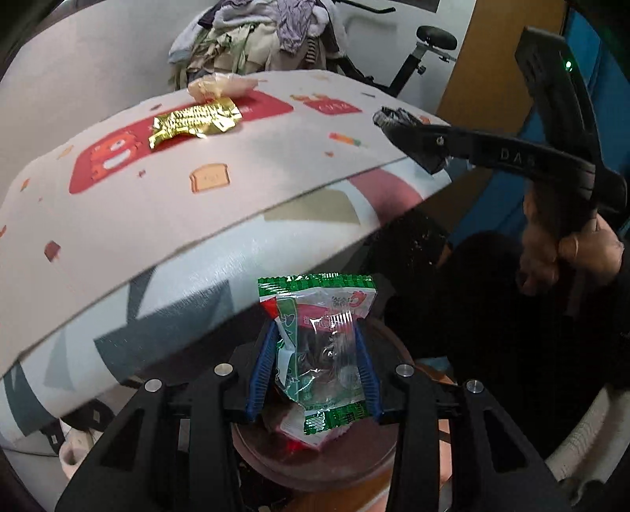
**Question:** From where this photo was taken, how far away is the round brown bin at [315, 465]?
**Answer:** Approximately 0.324 meters

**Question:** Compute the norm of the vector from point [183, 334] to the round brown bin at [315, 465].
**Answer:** Approximately 0.377 meters

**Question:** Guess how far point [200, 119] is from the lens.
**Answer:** Approximately 0.261 meters

